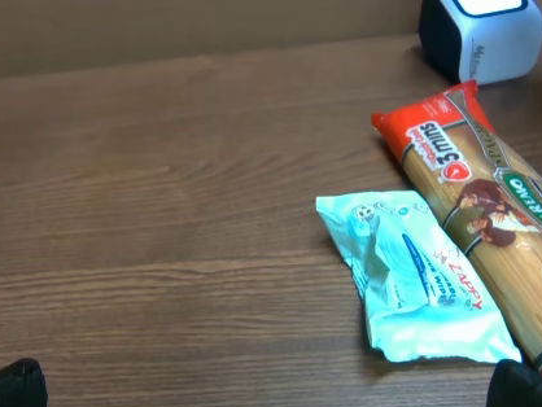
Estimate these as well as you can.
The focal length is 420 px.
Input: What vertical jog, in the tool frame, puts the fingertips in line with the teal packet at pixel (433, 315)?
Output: 7.1 cm down.
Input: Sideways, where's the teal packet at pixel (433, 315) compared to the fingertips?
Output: 9.8 cm to the right.
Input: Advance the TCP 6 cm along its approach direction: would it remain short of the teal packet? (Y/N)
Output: Y.
